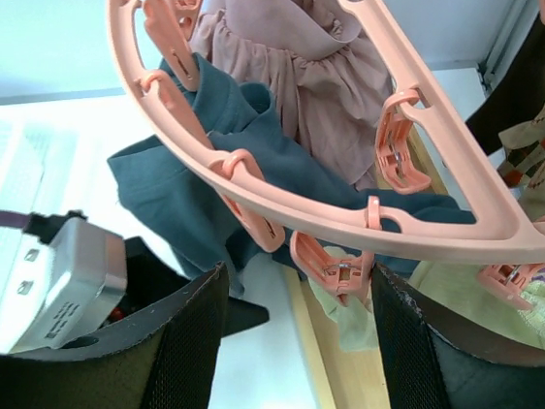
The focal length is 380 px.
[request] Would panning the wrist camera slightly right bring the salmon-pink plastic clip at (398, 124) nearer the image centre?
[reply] yes
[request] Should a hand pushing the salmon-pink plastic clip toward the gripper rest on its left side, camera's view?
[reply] no
